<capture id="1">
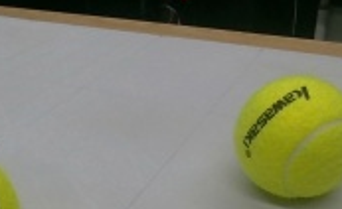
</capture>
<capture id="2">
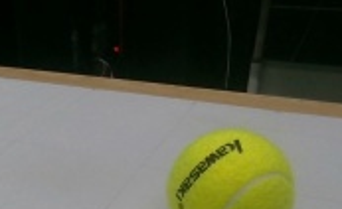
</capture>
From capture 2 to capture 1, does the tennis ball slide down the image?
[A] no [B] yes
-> [A]
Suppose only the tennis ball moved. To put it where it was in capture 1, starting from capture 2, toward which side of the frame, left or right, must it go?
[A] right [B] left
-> [A]
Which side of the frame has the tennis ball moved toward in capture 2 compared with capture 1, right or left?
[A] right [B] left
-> [B]
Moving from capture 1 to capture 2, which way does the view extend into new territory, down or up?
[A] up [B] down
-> [A]
